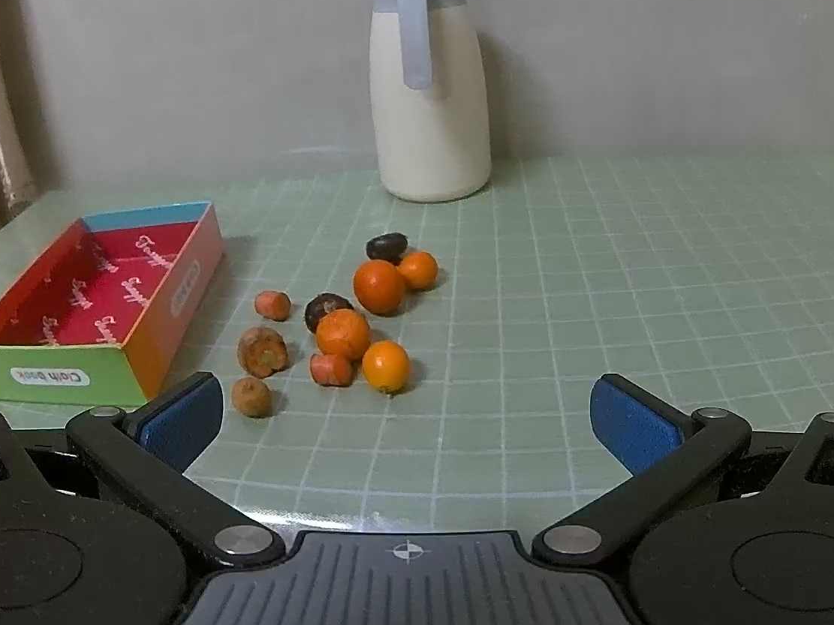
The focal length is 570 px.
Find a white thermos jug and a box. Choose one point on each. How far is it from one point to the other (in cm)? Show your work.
White thermos jug: pixel (428, 71), depth ≈ 50.0 cm
Box: pixel (90, 329), depth ≈ 44.6 cm
Difference across the image ≈ 38.3 cm
Depth difference = 50.0 − 44.6 = 5.4 cm
Straight-line distance = √(difference across the image² + depth difference²) = √(38.3² + 5.4²) = 38.7 cm
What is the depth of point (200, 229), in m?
0.491
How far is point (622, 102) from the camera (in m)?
0.672
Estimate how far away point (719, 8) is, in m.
0.595
